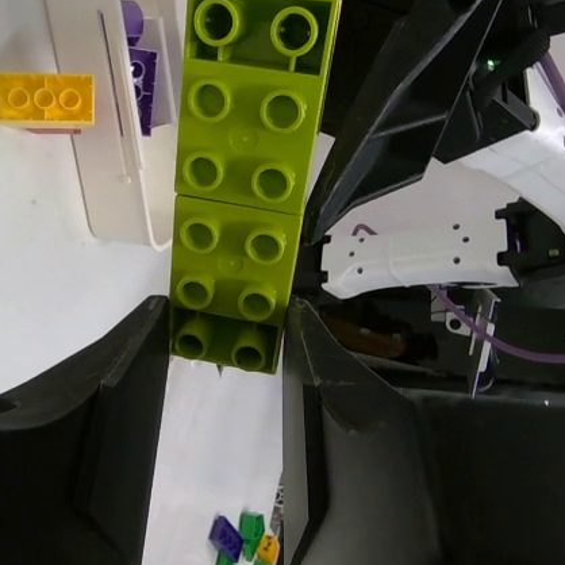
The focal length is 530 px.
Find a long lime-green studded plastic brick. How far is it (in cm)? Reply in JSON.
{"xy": [260, 43], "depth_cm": 11.9}
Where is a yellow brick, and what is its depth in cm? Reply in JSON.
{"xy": [38, 102], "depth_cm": 33.6}
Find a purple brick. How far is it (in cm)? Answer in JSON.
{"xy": [227, 538], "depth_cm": 68.6}
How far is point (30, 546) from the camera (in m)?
0.063
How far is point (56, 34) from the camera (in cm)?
38.0
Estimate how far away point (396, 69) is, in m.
0.149
